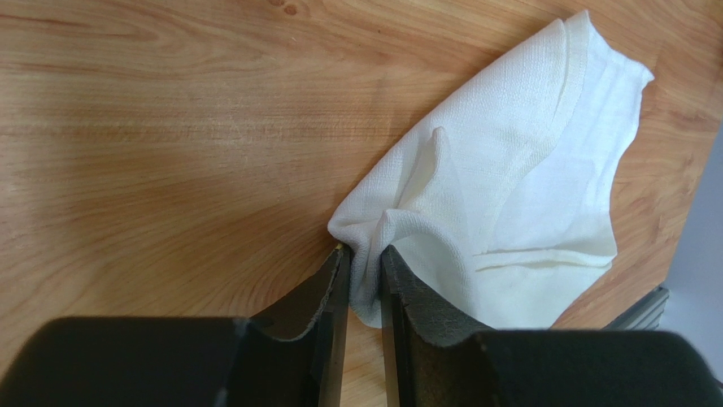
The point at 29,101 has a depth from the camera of 8.3 centimeters.
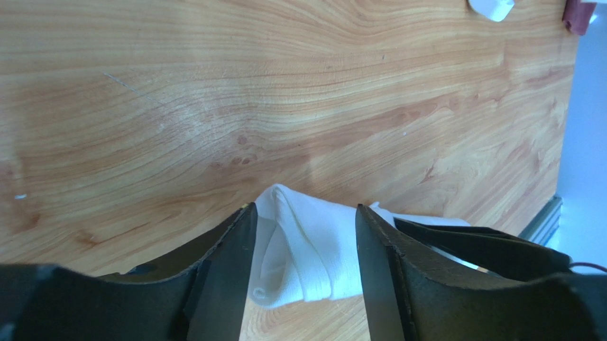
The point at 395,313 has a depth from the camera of 8.4 centimeters.
